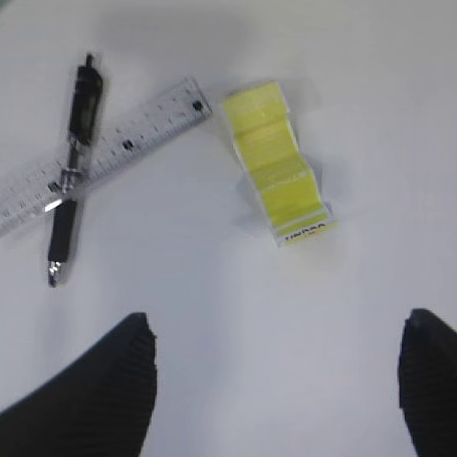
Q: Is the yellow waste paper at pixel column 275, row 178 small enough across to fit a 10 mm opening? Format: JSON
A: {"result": false}
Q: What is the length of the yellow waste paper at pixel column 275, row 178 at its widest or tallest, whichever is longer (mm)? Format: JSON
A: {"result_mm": 96}
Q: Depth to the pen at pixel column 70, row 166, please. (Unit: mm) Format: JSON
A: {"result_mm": 302}
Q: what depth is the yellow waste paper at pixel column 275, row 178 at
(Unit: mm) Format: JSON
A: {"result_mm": 303}
